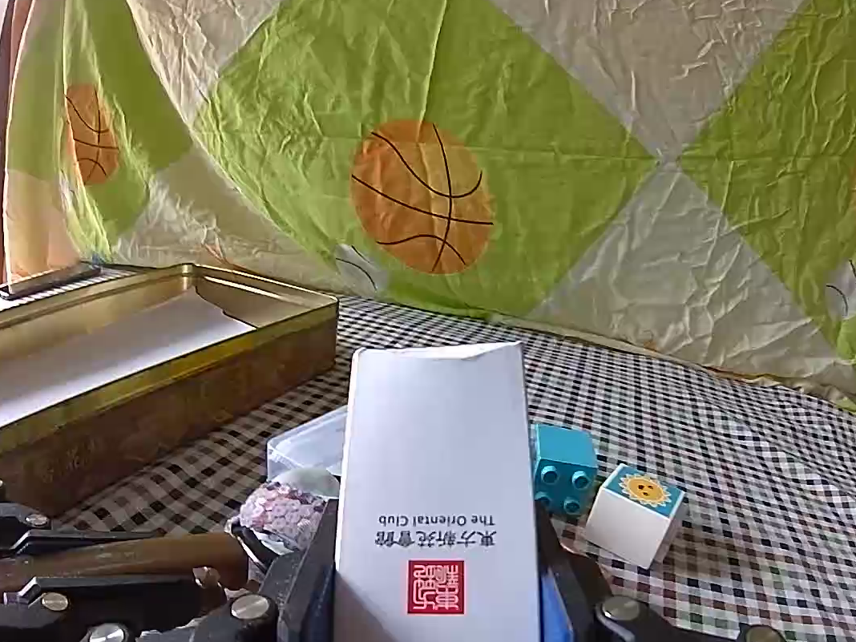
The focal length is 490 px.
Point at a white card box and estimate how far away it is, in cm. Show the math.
Position in the image: (438, 524)
Edges: (339, 514), (534, 514)
Size in the image = 534 - 339 = 195 px
Actual size ≈ 3.9 cm
Depth = focal length · actual size / size in the image = 490 · 3.9 / 195 = 9.8 cm
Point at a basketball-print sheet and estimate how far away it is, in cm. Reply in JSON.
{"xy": [506, 99], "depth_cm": 42.2}
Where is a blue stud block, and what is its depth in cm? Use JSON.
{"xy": [564, 468], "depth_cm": 23.5}
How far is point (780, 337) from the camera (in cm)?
43.7
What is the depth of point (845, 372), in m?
0.418
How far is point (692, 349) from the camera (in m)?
0.471
